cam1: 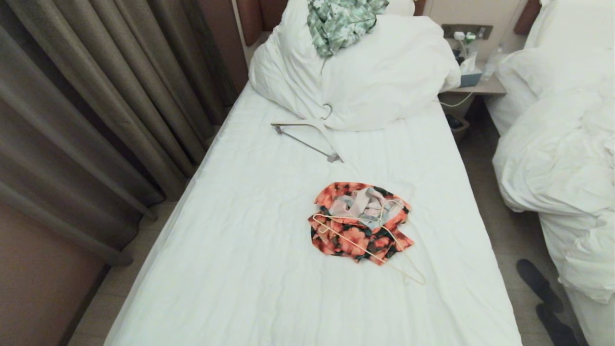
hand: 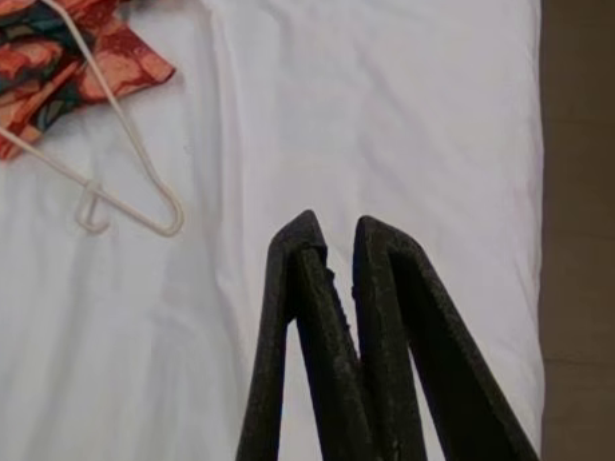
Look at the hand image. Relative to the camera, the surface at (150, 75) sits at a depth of 0.634 m.
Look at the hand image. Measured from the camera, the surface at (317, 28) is 0.678 m away.
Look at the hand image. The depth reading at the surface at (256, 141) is 0.628 m.
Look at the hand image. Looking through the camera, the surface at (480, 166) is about 0.627 m away.
